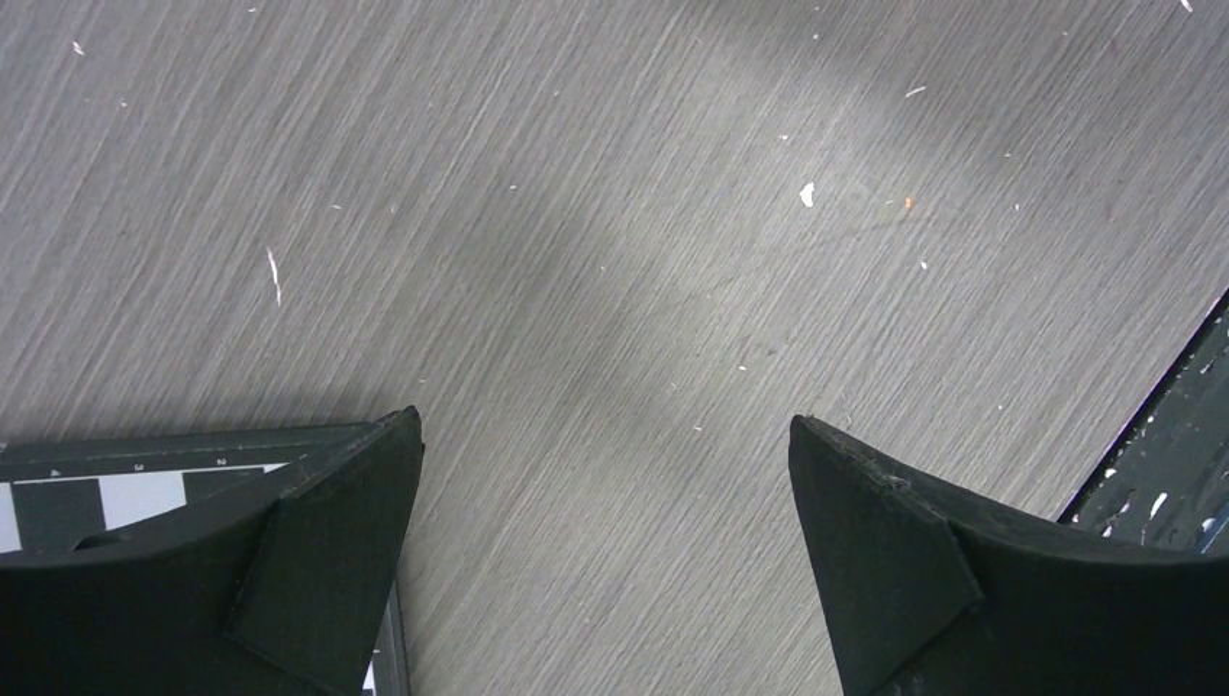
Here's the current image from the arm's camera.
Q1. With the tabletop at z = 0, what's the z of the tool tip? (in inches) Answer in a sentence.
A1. The tool tip's height over the tabletop is 5.4 inches.

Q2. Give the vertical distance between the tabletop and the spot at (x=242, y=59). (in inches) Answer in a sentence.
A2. The spot at (x=242, y=59) is 0.0 inches above the tabletop.

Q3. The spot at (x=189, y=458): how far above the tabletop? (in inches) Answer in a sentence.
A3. Measured up from the tabletop, the spot at (x=189, y=458) is at 0.8 inches.

